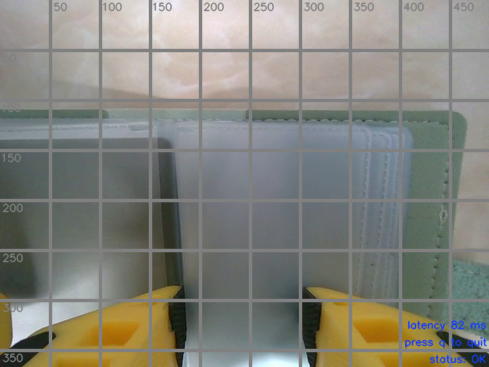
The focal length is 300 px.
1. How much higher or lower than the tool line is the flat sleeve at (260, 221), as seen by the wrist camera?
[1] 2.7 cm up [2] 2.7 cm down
1
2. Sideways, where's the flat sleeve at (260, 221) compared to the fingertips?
0.4 cm right
